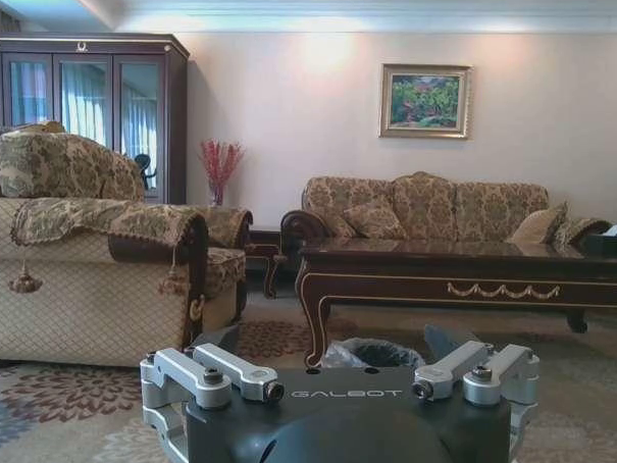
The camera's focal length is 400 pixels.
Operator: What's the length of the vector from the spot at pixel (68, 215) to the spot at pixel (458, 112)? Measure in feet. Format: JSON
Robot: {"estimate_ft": 11.2}
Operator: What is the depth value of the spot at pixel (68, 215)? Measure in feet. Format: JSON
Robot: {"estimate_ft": 4.6}
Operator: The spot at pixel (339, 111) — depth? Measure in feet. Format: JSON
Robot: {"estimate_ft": 12.6}
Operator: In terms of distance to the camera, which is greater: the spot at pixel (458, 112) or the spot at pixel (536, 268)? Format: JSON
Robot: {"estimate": "spot at pixel (458, 112)"}
